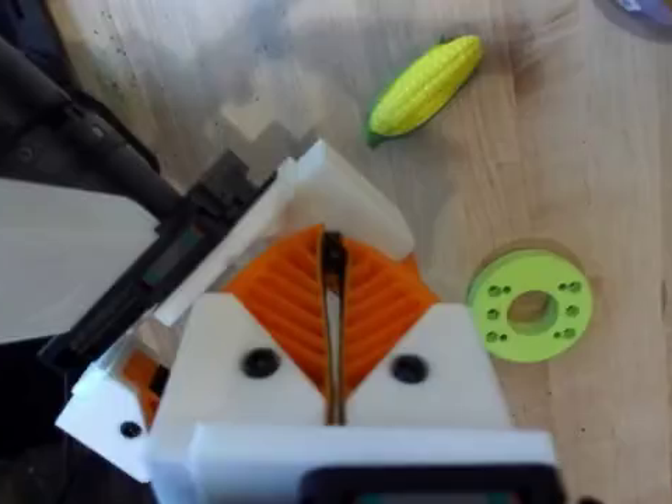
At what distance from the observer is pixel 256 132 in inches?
14.20

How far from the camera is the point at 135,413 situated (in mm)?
231

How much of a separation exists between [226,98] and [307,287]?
0.744 feet

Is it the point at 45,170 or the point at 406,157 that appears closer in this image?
the point at 45,170

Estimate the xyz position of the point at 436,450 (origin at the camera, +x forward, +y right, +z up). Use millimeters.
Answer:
(103, 20, -39)

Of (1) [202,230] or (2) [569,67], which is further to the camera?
(2) [569,67]

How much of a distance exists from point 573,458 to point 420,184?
0.287 meters

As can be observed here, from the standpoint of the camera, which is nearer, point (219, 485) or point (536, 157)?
point (219, 485)

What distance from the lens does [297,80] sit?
13.69 inches

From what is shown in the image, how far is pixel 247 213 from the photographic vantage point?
0.182 metres

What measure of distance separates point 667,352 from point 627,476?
0.420ft

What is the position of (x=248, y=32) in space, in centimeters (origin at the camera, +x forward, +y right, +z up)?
(33.8, -5.8, 14.6)

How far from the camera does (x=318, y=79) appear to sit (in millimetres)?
347

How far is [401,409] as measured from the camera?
4.98 inches

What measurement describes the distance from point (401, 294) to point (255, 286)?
0.158 ft

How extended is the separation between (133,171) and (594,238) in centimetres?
32.8

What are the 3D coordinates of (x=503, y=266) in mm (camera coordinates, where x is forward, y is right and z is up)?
(375, 121, -11)

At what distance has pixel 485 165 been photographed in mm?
366

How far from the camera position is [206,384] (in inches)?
5.23

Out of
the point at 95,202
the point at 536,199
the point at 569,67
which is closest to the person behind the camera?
the point at 95,202

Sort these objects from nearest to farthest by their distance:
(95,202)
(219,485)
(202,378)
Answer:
(219,485)
(202,378)
(95,202)

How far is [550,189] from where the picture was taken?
1.219 ft
